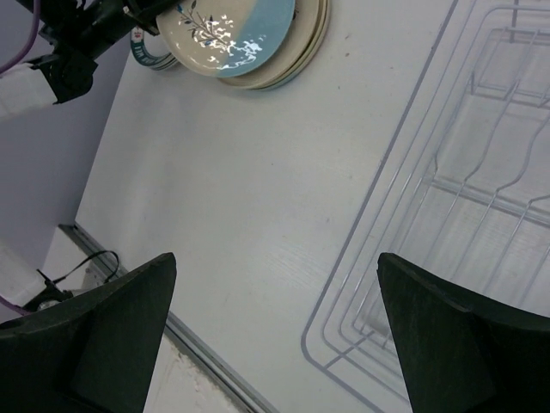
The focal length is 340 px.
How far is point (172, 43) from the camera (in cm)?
49.8
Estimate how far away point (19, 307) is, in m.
0.540
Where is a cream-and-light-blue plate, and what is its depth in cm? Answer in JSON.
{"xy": [220, 38], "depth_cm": 48.1}
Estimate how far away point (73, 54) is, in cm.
47.7
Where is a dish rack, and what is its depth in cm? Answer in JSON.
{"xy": [457, 201], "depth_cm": 36.8}
